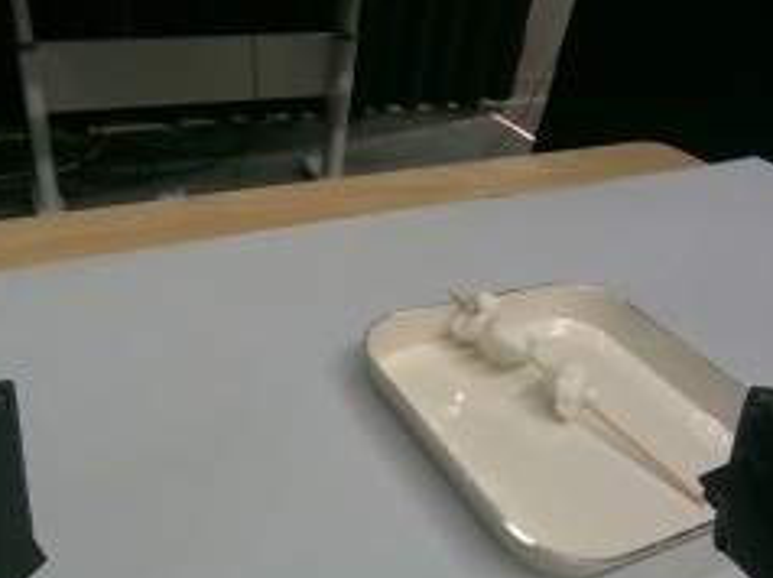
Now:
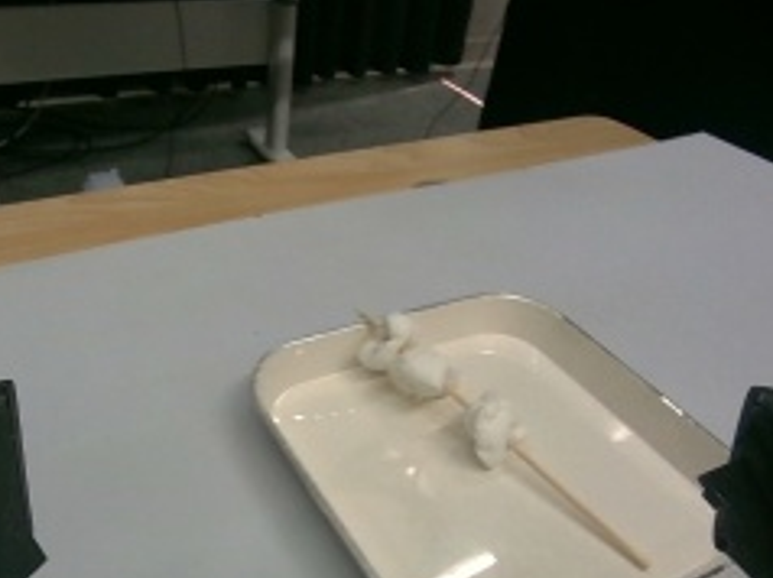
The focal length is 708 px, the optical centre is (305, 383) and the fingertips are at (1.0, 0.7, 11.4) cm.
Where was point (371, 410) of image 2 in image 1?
[463, 374]
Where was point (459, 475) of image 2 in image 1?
[540, 427]
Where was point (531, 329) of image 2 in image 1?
[598, 315]
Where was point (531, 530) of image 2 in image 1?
[605, 471]
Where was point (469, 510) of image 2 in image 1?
[550, 455]
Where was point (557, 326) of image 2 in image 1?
[623, 312]
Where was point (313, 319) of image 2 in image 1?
[403, 301]
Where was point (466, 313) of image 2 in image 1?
[541, 299]
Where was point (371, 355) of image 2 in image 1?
[463, 327]
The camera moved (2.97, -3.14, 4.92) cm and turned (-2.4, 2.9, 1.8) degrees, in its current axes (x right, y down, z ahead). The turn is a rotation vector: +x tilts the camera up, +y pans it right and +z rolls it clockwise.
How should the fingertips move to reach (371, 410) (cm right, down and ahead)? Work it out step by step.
In image 1: (463, 374)
Lens distortion: small
With the camera's turn undone = (463, 374) rotated by (2.4, -2.9, -1.8) degrees = (425, 340)
Shift in y = 340 - 410 = -70 px
Pixels from centre = 340 - 383 = -43 px
Depth = (focal length × move down - pixels from centre × move ahead) / shift = (708 × (-3.14) - (-43) × 4.92) / (-70) = (-2223.12 - (-211.56)) / (-70) = -2011.56 / (-70) = 28.7 cm
Right of the camera = (x - centre x) × depth / focal length = (371 - 305) × 28.7 / 708 = 2.7 cm
Down from the camera = (y - centre y) × depth / focal length = (410 - 383) × 28.7 / 708 = 1.1 cm
From the fingertips = (right, down, depth) - fingertips = (2.7, 1.1, 28.7) - (1.0, 0.7, 11.4) = (1.7, 0.4, 17.3) cm
Between the fingers? no
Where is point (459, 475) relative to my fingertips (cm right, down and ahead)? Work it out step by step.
In image 1: (540, 427)
Lens distortion: small
With the camera's turn undone = (540, 427) rotated by (2.4, -2.9, -1.8) degrees = (501, 390)
Shift in y = 390 - 475 = -85 px
Pixels from centre = 390 - 383 = 7 px
Depth = (focal length × move down - pixels from centre × move ahead) / shift = (708 × (-3.14) - 7 × 4.92) / (-85) = (-2223.12 - 34.44) / (-85) = -2257.56 / (-85) = 26.6 cm
Right of the camera = (x - centre x) × depth / focal length = (459 - 305) × 26.6 / 708 = 5.8 cm
Down from the camera = (y - centre y) × depth / focal length = (475 - 383) × 26.6 / 708 = 3.5 cm
From the fingertips = (right, down, depth) - fingertips = (5.8, 3.5, 26.6) - (1.0, 0.7, 11.4) = (4.8, 2.8, 15.2) cm
Between the fingers? no
